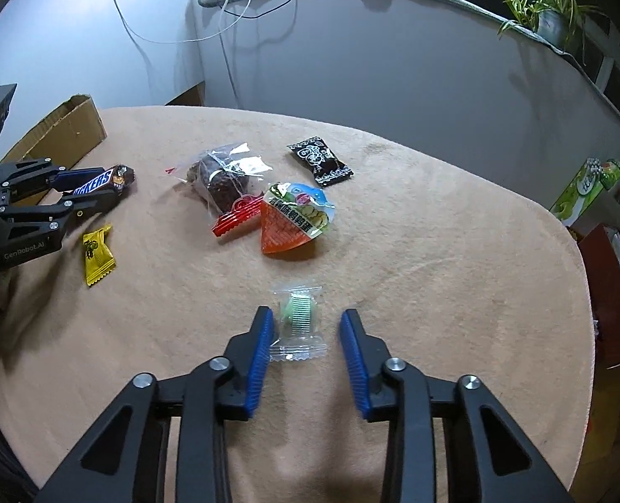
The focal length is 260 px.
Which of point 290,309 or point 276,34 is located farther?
point 276,34

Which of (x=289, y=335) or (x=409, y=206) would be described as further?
(x=409, y=206)

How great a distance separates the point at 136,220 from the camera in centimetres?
15.4

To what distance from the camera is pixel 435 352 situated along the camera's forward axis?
0.12m

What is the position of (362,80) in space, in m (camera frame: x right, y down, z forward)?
(0.123, -0.389, 0.487)

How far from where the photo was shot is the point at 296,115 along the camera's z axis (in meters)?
0.63

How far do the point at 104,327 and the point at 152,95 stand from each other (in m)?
0.64

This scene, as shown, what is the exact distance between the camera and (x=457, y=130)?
48.4 cm

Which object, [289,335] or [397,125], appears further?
[397,125]

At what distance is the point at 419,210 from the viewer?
165 mm

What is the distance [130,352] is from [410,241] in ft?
0.58

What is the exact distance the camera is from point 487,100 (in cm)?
38.8

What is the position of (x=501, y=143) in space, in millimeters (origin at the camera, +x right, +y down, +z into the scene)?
(456, -255, 448)

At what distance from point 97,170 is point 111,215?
57 mm

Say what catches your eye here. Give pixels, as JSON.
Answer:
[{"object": "clear-wrapped green candy", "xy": [298, 324]}]

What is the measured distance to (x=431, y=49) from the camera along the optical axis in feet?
1.18

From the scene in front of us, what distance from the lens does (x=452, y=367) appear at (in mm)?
110

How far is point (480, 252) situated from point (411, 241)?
54 millimetres
